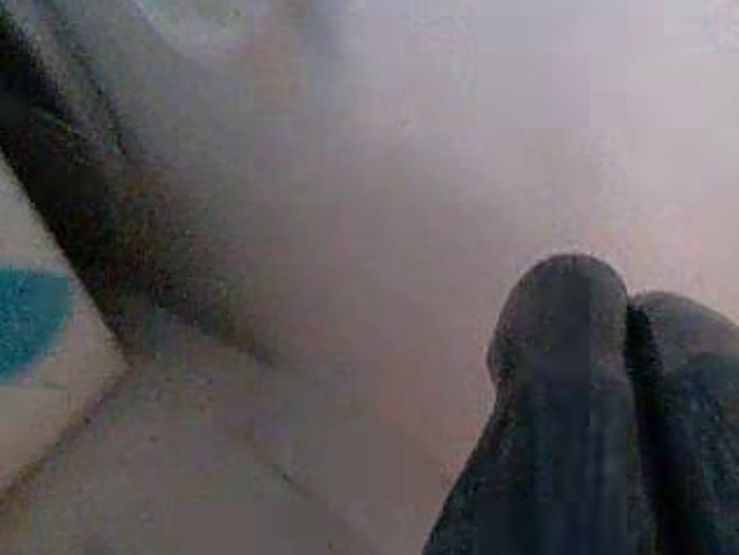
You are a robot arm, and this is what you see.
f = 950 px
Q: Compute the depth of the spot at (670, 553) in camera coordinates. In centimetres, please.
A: The spot at (670, 553) sits about 6.0 centimetres away.
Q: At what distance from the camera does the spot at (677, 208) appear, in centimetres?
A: 40.6 centimetres or so.
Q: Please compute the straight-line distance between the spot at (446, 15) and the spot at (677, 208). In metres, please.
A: Just about 0.134 metres.
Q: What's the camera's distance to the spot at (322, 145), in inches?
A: 22.8 inches.
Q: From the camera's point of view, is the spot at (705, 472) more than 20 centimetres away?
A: no
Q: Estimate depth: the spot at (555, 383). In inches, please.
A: Close to 2.7 inches.
